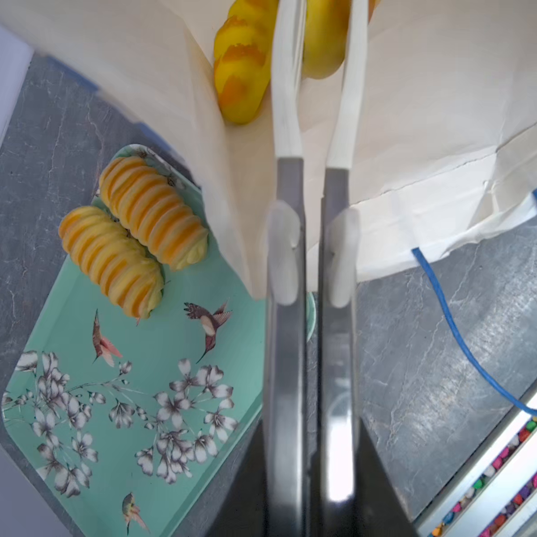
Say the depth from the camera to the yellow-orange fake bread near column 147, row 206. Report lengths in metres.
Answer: Its depth is about 0.321 metres.
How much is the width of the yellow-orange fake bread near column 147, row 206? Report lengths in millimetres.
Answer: Maybe 65 millimetres.
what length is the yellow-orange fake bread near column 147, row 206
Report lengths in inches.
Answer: It comes to about 5.8 inches.
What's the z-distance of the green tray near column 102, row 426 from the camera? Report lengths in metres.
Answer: Roughly 0.404 metres from the viewpoint.
